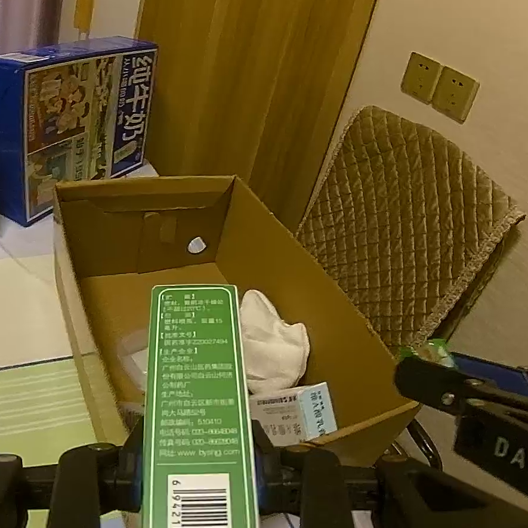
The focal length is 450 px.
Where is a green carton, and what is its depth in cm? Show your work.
Location: (199, 395)
Opposite edges: (144, 418), (249, 415)
Apparent size = sqrt((249 - 144)^2 + (418 - 415)^2) = 105 px
Actual size: about 2.9 cm
Depth = focal length * actual size / apparent size = 450 * 2.9 / 105 = 12.4 cm
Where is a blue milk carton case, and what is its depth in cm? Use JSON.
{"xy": [77, 121], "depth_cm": 55.5}
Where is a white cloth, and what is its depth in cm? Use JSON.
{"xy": [274, 342], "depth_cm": 42.0}
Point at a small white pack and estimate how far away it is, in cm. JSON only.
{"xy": [295, 413], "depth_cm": 29.2}
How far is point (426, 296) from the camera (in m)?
0.72
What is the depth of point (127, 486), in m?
0.10
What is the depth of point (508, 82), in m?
0.54
